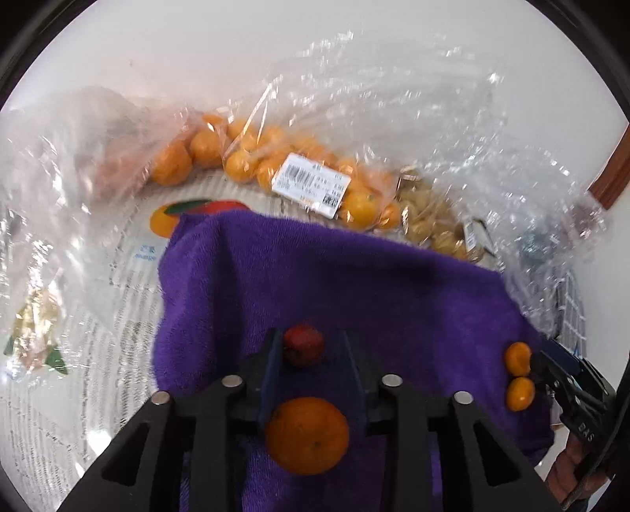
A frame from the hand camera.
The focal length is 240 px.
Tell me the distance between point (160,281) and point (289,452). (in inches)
They're about 4.6 inches apart.

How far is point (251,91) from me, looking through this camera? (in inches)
Approximately 6.7 inches.

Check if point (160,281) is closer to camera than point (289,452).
No.

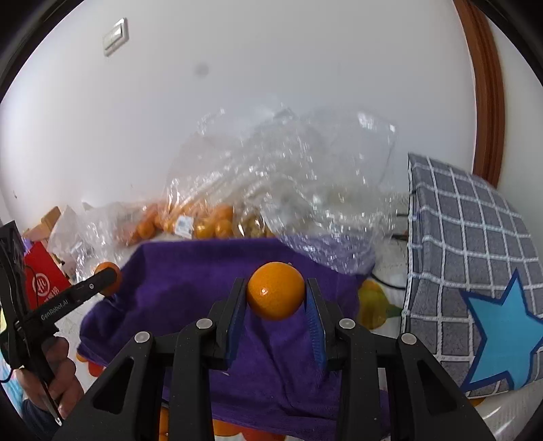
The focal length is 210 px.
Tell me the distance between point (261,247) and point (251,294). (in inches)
They're about 6.4 inches apart.

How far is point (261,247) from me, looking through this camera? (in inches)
Approximately 10.6 inches.

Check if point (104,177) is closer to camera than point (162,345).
No.

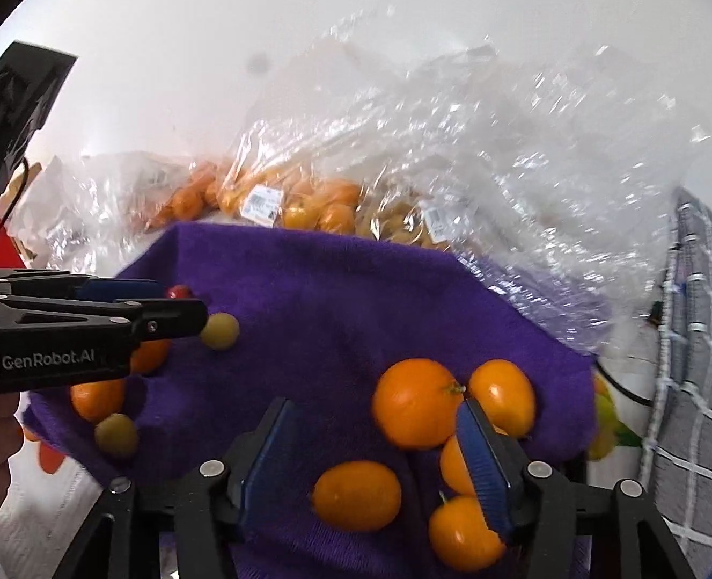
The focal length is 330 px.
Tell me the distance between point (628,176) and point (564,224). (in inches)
They're about 2.3 inches apart.

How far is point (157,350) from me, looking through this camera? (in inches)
Approximately 7.4 inches.

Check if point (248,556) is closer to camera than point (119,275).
Yes.

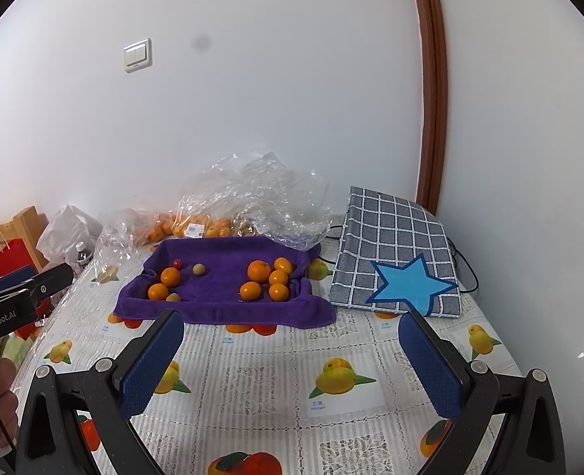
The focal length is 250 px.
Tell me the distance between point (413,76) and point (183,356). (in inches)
They're about 32.7 inches apart.

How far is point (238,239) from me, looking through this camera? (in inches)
Approximately 21.8 inches.

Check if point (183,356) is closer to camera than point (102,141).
Yes.

